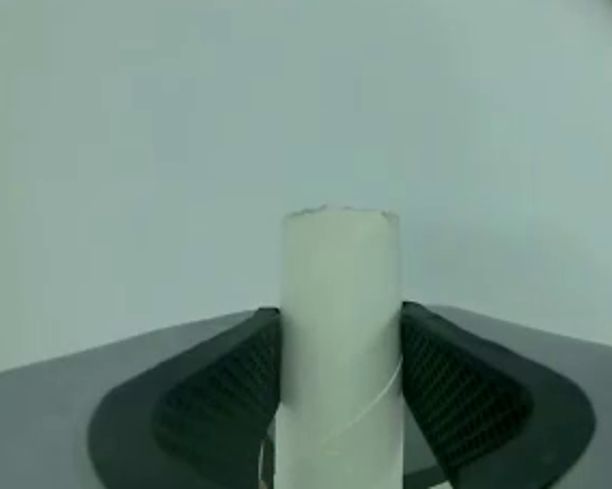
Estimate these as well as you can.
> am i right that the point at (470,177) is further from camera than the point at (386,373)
yes
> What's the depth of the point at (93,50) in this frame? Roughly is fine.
around 0.17 m
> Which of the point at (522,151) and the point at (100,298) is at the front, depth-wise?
the point at (100,298)
